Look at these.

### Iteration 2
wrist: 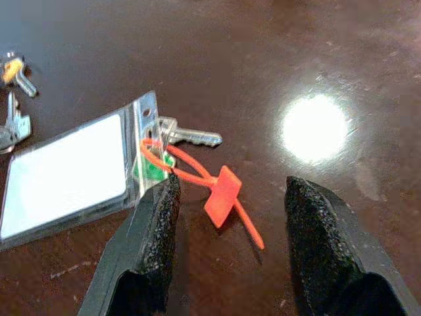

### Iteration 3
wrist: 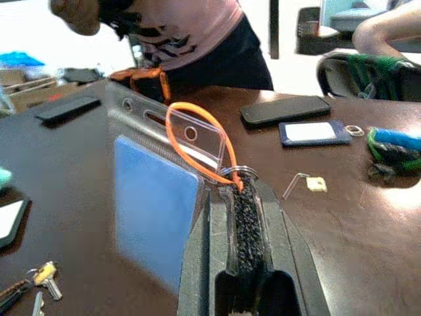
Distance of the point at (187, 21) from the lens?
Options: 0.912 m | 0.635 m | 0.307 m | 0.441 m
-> 0.635 m
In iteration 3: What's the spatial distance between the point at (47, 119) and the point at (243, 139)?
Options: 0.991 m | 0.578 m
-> 0.578 m
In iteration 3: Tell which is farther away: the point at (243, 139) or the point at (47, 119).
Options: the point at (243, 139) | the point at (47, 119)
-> the point at (47, 119)
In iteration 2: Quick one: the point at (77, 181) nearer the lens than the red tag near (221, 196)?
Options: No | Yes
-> No
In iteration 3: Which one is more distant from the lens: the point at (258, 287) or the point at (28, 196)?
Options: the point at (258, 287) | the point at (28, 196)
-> the point at (28, 196)
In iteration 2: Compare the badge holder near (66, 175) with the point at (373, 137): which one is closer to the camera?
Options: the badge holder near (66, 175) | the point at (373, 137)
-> the point at (373, 137)
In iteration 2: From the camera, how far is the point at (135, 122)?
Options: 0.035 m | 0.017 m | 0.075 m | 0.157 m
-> 0.157 m
